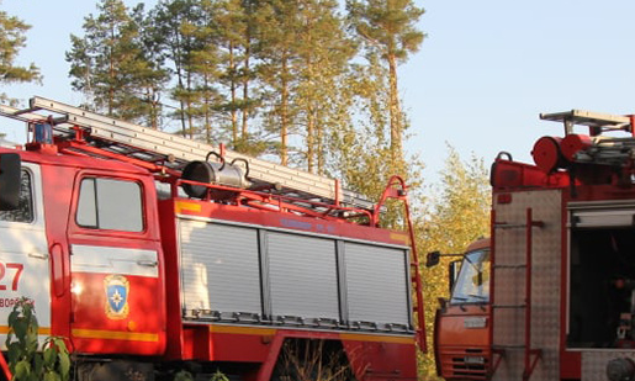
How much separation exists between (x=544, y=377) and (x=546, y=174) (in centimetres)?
176

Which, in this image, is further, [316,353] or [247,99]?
[247,99]

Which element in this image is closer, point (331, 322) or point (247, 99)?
point (331, 322)

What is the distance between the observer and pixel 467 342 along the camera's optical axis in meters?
16.3

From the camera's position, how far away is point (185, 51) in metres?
48.6

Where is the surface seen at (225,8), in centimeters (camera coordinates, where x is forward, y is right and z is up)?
(4633, -318, 625)

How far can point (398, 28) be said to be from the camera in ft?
165

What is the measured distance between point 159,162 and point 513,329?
390 centimetres

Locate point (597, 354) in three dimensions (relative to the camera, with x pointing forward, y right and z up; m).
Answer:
(11.14, 2.33, -1.37)

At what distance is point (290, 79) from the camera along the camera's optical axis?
46484 millimetres

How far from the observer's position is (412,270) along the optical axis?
51.0 feet

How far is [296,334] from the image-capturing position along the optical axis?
1329 centimetres

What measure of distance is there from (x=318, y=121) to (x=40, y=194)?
2380 cm

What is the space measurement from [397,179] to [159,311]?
166 inches

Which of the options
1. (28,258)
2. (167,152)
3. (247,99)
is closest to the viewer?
(28,258)

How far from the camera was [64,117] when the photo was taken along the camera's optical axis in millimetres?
12303

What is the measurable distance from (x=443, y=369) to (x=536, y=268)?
18.0ft

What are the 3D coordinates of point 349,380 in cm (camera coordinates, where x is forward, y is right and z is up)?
(1386, 33, -198)

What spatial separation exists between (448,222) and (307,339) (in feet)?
69.5

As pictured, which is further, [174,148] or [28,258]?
[174,148]

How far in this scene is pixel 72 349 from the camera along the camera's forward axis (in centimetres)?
1110

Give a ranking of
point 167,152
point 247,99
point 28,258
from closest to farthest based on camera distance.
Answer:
point 28,258, point 167,152, point 247,99

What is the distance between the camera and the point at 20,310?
946 cm
